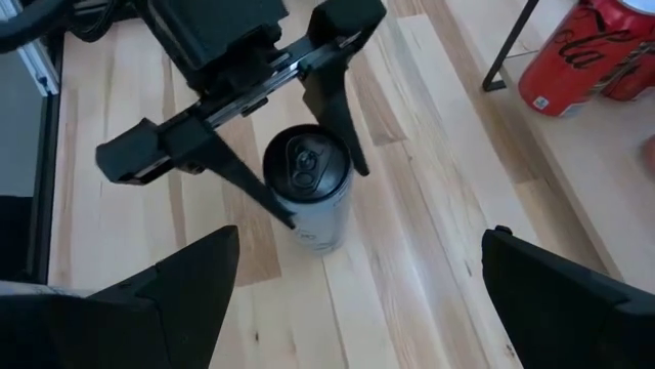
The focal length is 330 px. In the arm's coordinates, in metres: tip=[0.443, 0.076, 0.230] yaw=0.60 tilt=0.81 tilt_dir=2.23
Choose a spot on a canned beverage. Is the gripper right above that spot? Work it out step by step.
Canned beverage: at (630, 86)
Spot straight below the gripper: (359, 310)
Offset right in the image ≈ 0.266 m
Offset up in the image ≈ 0.195 m
Image right, in the arm's axes = (cos(yaw), sin(yaw)) = (cos(0.60), sin(0.60)) = (0.825, 0.565)
Image up, in the arm's axes = (-sin(yaw), cos(yaw)) = (-0.565, 0.825)
Move = offset right × image right + offset up × image up = 0.266 × (0.825, 0.565) + 0.195 × (-0.565, 0.825) = (0.109, 0.311) m
Target = tip + move = (0.443, 0.076) + (0.109, 0.311) = (0.552, 0.387) m
Distance to move = √(0.109² + 0.311²) = 0.330 m
Lined up (within 0.02 m)? 0.330 ≥ 0.02, so no
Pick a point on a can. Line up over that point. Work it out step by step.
Can: at (308, 163)
Spot straight below the gripper: (359, 310)
Offset right in the image ≈ -0.031 m
Offset up in the image ≈ 0.072 m
Image right, in the arm's axes = (cos(yaw), sin(yaw)) = (cos(0.60), sin(0.60)) = (0.825, 0.565)
Image up, in the arm's axes = (-sin(yaw), cos(yaw)) = (-0.565, 0.825)
Move = offset right × image right + offset up × image up = -0.031 × (0.825, 0.565) + 0.072 × (-0.565, 0.825) = (-0.066, 0.042) m
Target = tip + move = (0.443, 0.076) + (-0.066, 0.042) = (0.377, 0.118) m
Distance to move = √((-0.066)² + 0.042²) = 0.078 m
Lined up already (within 0.02 m)? 0.078 ≥ 0.02, so no
